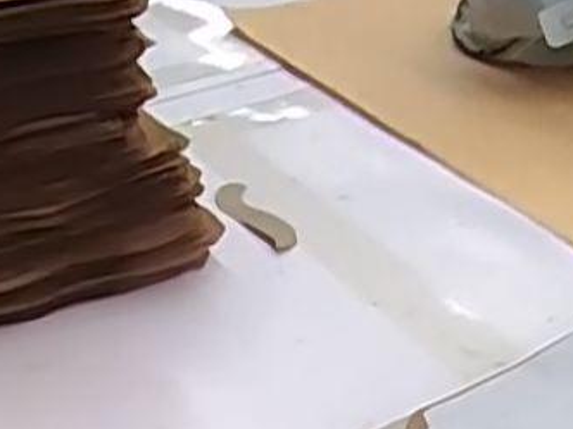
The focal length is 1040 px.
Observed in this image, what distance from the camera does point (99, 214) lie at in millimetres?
506

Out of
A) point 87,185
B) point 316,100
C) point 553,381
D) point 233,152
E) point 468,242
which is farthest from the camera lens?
point 316,100

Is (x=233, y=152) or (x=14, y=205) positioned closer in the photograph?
(x=14, y=205)

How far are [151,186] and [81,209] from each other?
0.125 feet

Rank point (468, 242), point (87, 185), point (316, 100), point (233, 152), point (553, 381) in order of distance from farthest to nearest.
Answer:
point (316, 100), point (233, 152), point (468, 242), point (87, 185), point (553, 381)

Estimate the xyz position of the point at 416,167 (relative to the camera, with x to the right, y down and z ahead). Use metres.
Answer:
(0.083, -0.030, 0.673)

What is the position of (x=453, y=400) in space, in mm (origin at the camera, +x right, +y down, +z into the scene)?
(69, 78, 441)

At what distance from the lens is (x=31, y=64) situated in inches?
17.99

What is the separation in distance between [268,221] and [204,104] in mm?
174

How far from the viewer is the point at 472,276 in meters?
0.572

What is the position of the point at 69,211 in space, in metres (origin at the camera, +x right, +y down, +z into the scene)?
(-0.105, -0.002, 0.497)

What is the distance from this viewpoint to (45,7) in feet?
1.481

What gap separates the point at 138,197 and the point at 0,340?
9.9 centimetres

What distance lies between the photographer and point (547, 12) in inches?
28.89

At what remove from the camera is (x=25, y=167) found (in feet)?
1.570

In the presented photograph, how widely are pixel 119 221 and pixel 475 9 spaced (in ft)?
1.245

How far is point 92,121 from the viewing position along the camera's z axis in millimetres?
486

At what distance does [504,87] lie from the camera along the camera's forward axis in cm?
78.6

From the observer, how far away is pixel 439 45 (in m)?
0.854

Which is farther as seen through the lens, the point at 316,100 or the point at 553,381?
the point at 316,100

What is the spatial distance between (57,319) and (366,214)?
0.653 feet

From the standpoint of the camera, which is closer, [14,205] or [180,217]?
[14,205]

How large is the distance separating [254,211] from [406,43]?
0.984 ft
